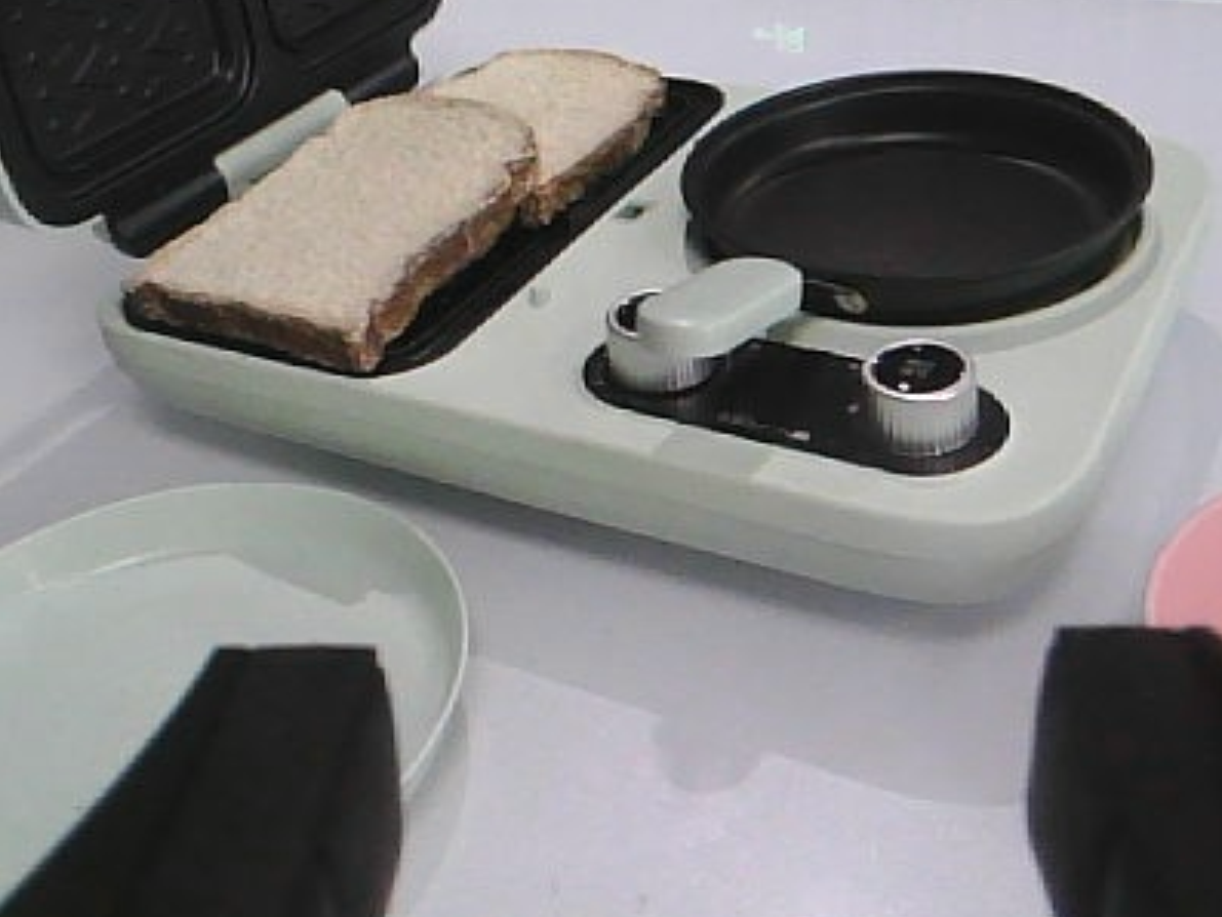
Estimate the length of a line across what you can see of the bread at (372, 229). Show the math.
True size ~ 13.2 cm
Edge pixels: (226, 338), (518, 122)
Apparent size = sqrt((518 - 226)**2 + (338 - 122)**2) = 363 px
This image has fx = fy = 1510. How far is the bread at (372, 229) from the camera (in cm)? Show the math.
Depth = focal length * true size / apparent size = 1510 * 13.2 / 363 = 54.9 cm
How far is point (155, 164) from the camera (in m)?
0.57
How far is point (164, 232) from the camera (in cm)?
57.5
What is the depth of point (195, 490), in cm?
49.6
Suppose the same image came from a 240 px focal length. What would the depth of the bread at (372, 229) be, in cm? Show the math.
Depth = focal length * true size / apparent size = 240 * 13.2 / 363 = 8.7 cm
